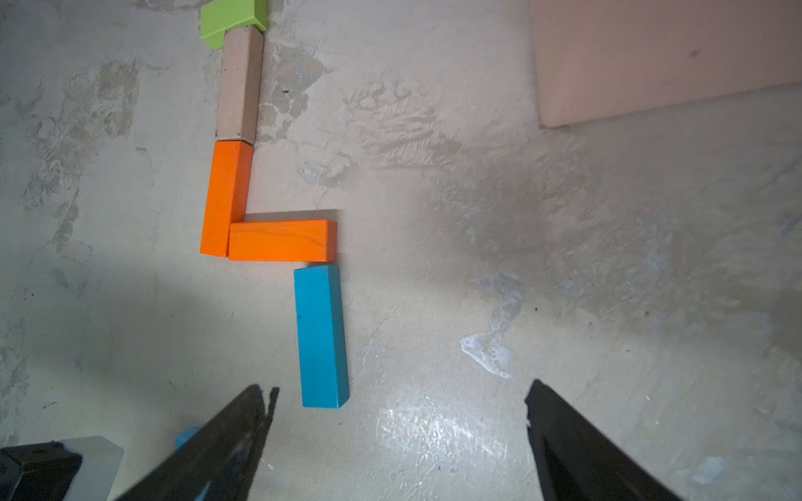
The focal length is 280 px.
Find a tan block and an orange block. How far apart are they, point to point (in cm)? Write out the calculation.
Tan block: pixel (240, 79), depth ≈ 23.5 cm
Orange block: pixel (229, 178), depth ≈ 23.1 cm
Gap in the image plane ≈ 7.9 cm
Depth gap = 23.5 - 23.1 = 0.4 cm
Distance = √(gap in the image plane² + depth gap²) = √(7.9² + 0.4²) = 7.9 cm
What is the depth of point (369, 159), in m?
0.209
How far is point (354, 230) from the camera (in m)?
0.209
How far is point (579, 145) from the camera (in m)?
0.166
